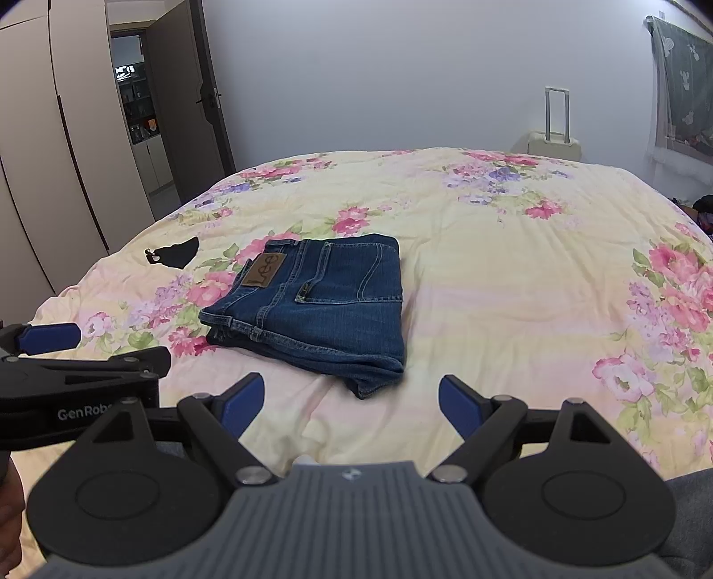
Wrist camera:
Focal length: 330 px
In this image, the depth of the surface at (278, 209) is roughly 31.9 inches.
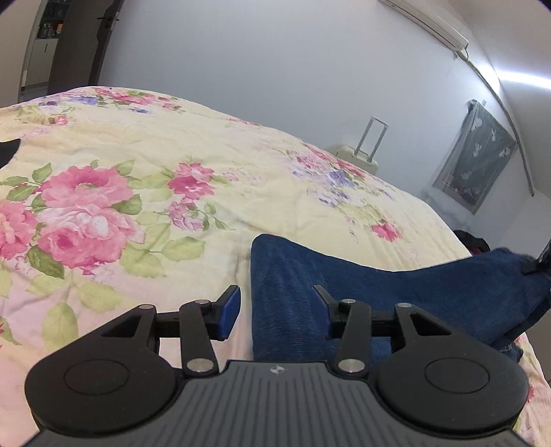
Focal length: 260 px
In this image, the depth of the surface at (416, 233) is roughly 25.1 inches.
